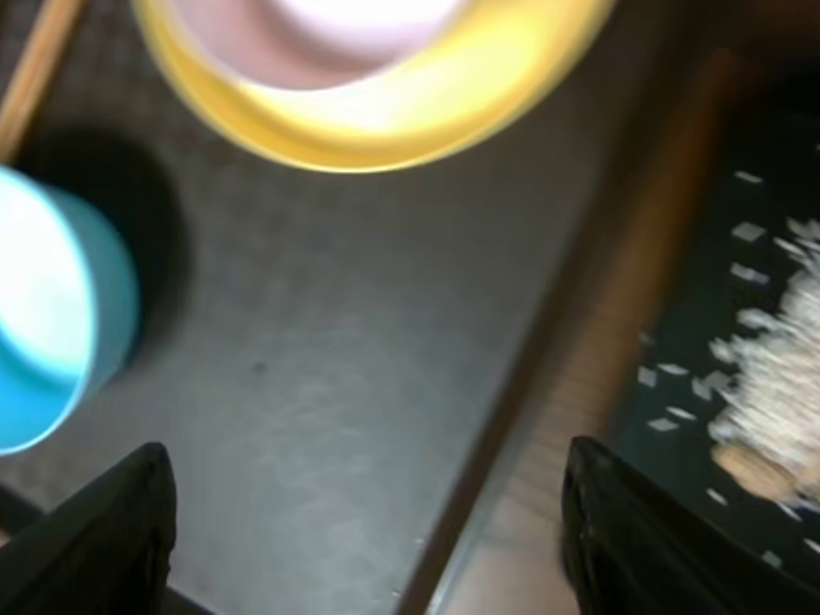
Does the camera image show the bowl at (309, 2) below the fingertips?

no

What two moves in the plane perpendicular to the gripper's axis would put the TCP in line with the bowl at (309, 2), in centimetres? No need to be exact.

2 to the left; 6 up

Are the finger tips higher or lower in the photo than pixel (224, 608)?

higher

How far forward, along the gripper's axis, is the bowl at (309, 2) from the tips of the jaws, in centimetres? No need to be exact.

20

